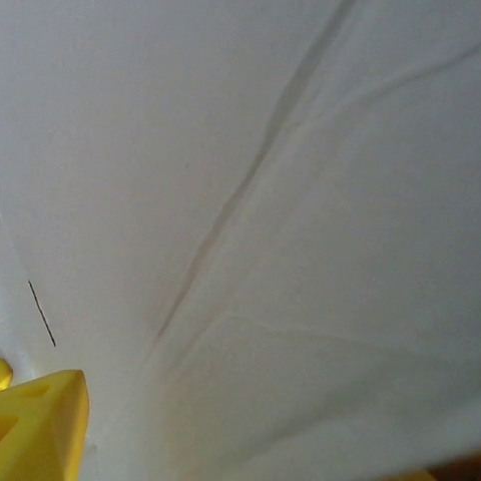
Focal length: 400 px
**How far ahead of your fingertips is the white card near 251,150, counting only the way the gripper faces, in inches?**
0.9

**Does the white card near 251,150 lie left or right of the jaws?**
right

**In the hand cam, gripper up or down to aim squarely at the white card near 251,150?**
up

